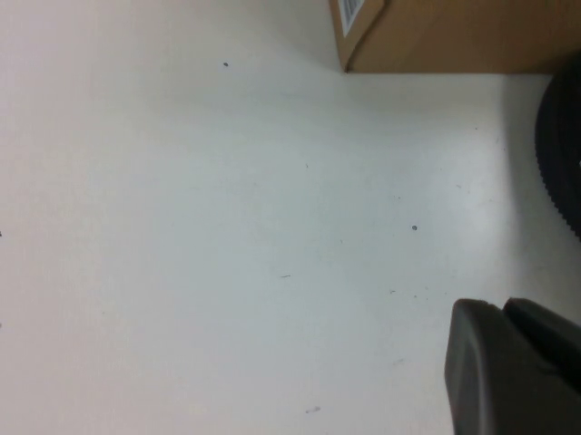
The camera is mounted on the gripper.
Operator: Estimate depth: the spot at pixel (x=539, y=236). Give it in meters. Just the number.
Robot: 0.367
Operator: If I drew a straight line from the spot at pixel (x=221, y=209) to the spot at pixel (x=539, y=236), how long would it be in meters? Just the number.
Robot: 0.211
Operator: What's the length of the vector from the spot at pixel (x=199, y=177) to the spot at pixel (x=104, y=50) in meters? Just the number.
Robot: 0.096
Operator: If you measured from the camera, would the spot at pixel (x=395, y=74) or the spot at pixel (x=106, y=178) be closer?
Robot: spot at pixel (x=106, y=178)
